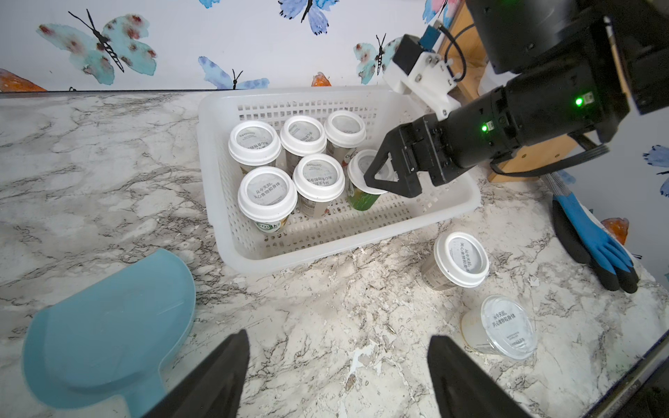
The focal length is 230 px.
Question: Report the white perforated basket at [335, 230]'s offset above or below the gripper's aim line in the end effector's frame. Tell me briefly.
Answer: You'd move 0.106 meters down.

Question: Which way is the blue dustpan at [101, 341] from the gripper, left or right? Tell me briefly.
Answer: It's left for the blue dustpan at [101, 341].

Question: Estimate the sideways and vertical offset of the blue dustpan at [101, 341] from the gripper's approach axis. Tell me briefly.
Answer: You'd move 0.252 meters left and 0.139 meters down.

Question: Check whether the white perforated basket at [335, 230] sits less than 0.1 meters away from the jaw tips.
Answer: No.

